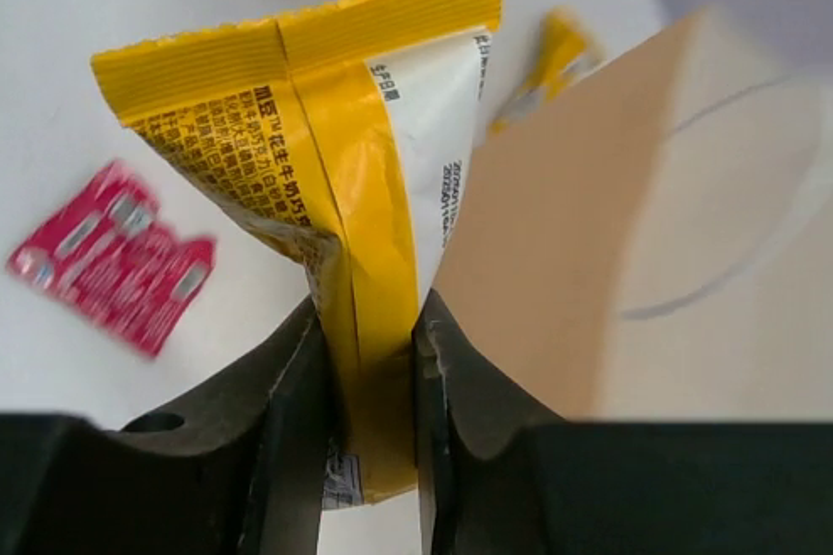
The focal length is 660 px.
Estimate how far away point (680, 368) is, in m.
0.239
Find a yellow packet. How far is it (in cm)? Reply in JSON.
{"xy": [321, 123], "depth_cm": 10.2}
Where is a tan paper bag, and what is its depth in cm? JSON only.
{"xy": [658, 242], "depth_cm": 24.2}
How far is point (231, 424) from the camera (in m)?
0.074
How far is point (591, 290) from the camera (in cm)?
24.0
